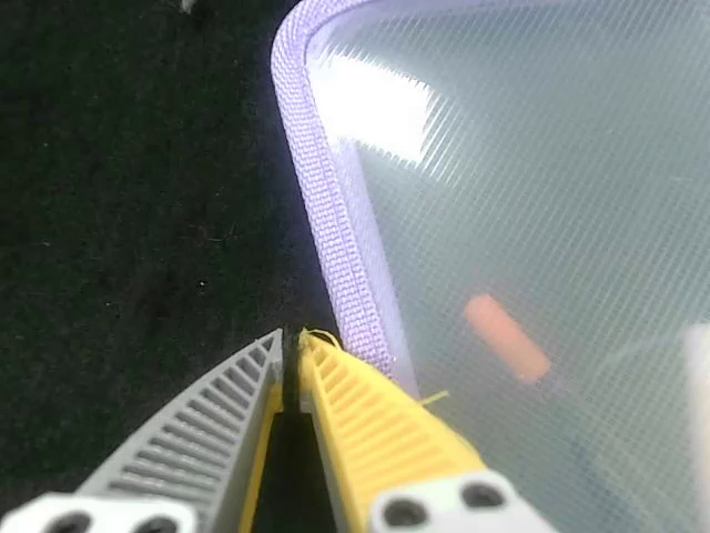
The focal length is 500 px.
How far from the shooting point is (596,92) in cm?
15.3

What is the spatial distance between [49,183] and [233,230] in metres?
0.055

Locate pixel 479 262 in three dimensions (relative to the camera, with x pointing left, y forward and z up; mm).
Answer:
(-40, 146, -1)

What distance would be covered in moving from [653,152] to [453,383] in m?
0.092

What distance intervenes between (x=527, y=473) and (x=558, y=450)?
0.012 metres

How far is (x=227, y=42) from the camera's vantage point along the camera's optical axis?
15.5 cm

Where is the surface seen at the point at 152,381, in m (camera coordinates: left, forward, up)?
(0.054, 0.144, -0.034)

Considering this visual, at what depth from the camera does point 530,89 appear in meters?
0.153

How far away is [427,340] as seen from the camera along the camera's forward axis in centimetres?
13.8

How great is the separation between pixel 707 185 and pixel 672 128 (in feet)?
0.067

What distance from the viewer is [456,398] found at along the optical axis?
0.443ft

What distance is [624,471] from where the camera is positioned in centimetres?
14.0

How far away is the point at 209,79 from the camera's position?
153 millimetres

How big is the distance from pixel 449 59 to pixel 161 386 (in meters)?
0.127

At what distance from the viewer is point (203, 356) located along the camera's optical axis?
145mm

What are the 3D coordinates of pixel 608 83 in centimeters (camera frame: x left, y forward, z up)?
(-8.1, 15.3, 5.3)

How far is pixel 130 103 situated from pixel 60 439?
98 millimetres

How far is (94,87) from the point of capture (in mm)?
151
